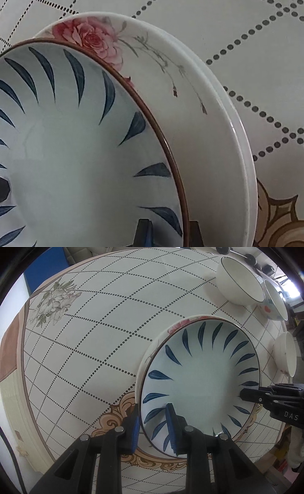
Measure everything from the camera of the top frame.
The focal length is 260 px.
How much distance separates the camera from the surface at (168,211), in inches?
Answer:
4.7 in.
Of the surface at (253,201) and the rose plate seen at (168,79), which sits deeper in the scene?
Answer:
The rose plate seen at (168,79).
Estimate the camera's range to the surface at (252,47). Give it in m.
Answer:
0.123 m.
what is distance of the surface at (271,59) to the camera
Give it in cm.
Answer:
11.9 cm.
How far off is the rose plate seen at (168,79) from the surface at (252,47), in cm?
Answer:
4.8 cm.
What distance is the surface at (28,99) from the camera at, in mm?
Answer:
156 mm.
